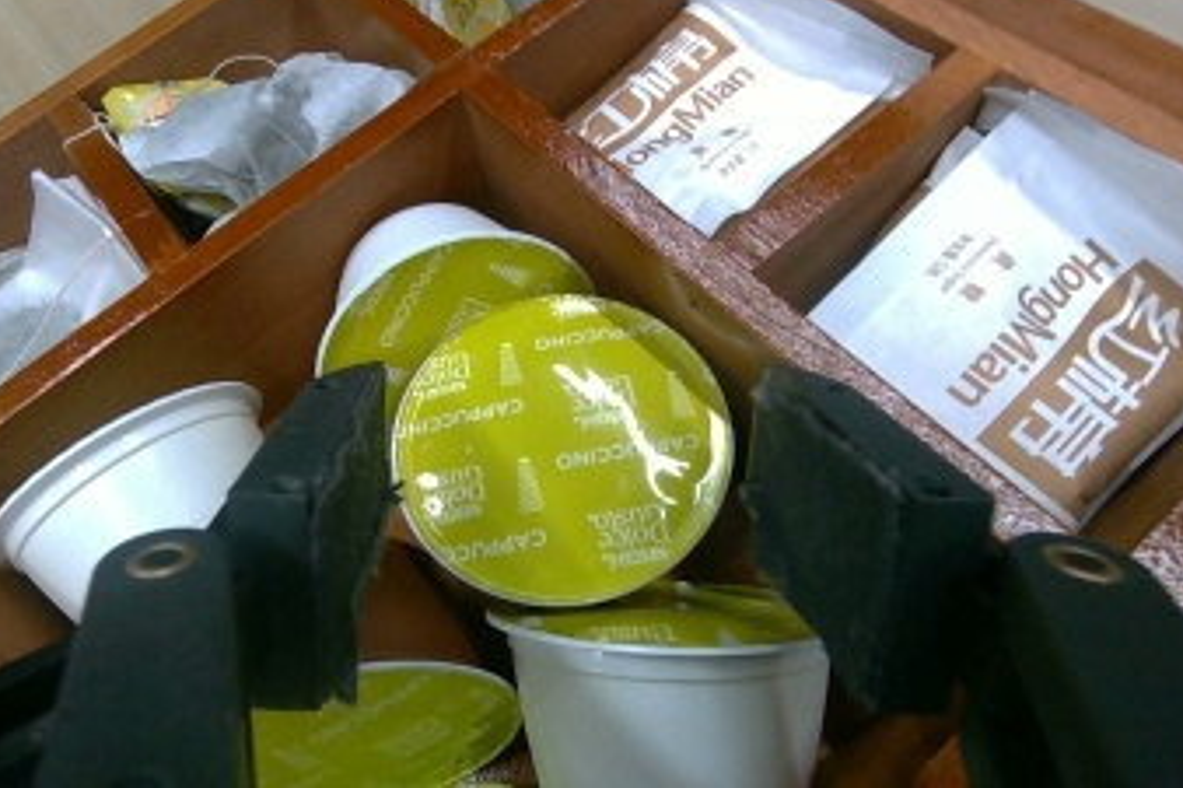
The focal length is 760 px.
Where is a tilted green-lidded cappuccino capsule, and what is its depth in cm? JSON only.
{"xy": [561, 450], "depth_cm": 11.0}
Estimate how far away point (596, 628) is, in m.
0.10
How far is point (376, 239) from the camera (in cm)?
13.8
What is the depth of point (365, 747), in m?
0.10
